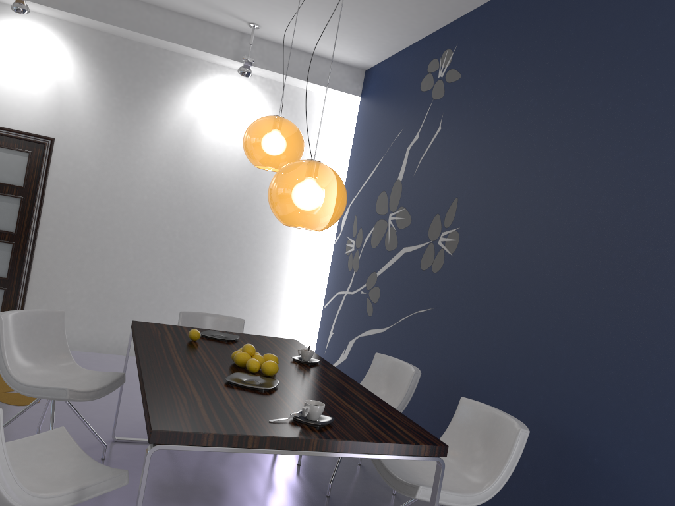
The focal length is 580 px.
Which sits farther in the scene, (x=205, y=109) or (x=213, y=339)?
(x=205, y=109)

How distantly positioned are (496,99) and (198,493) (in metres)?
3.15

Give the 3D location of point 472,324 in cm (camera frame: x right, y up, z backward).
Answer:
(90, -48, -389)

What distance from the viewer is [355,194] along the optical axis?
20.3 feet

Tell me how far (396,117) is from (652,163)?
304cm

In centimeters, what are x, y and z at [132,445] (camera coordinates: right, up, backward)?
(-131, -123, -374)

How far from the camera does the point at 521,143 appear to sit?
3.72 m

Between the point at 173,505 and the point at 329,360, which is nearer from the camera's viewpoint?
the point at 173,505

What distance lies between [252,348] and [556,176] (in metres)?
1.98

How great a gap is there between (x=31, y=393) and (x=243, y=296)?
3.51 m

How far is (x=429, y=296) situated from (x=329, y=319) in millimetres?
2022

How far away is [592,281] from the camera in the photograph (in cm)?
300

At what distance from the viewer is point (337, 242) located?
6440 millimetres

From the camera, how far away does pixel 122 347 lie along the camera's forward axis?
239 inches

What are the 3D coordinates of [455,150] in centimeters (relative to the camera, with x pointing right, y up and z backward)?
(90, 78, -446)

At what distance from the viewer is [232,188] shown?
637 centimetres

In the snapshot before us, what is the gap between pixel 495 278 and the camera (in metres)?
3.74

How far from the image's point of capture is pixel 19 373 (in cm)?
315

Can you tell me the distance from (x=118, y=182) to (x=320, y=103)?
2.37m

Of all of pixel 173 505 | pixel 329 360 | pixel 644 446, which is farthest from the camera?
pixel 329 360

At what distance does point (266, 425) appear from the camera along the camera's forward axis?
212cm

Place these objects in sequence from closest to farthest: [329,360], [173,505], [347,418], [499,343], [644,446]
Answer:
[347,418]
[644,446]
[173,505]
[499,343]
[329,360]

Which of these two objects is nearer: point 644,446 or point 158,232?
point 644,446
